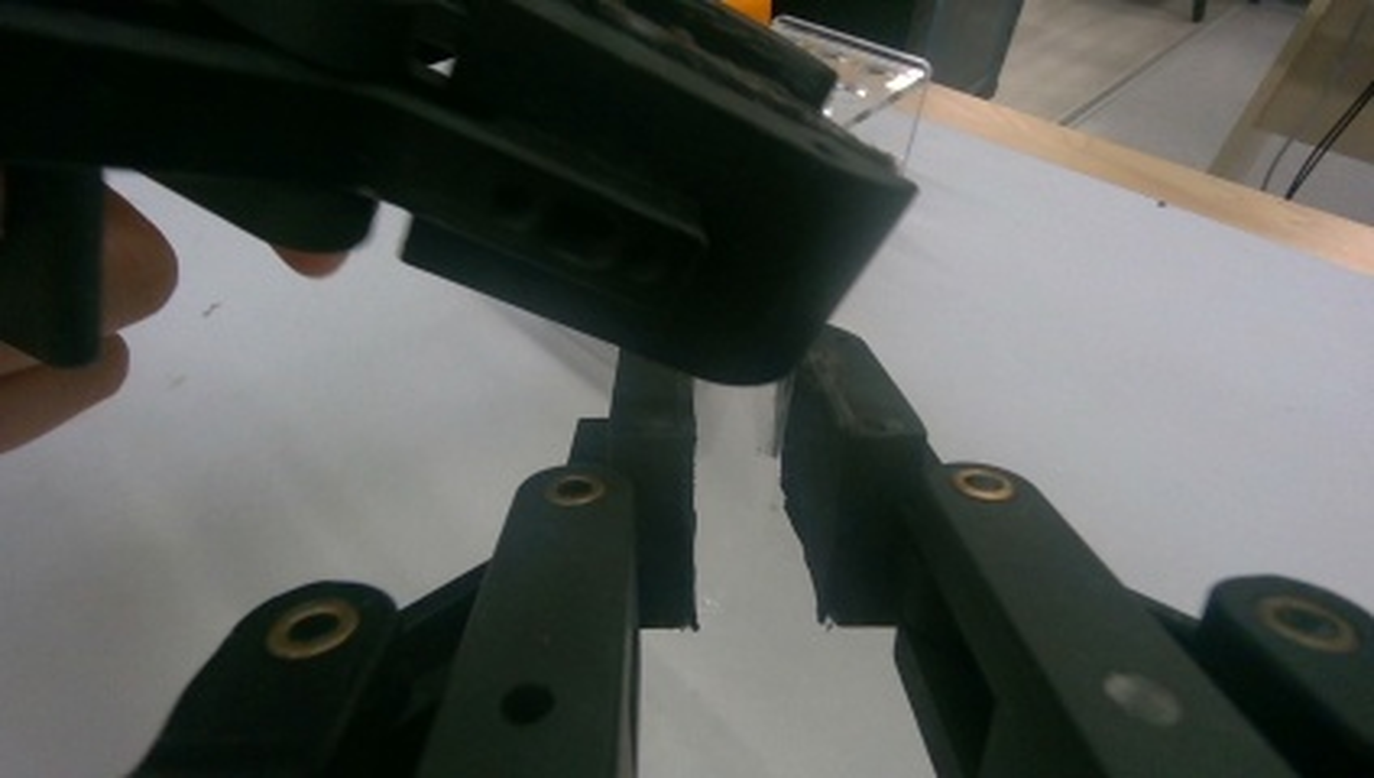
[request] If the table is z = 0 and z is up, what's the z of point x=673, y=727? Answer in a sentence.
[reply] It's 0.0 inches up.
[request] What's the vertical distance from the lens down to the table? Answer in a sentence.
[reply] The camera is at 7.2 inches.
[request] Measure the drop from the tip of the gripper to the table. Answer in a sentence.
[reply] The tips are 3.9 inches up.
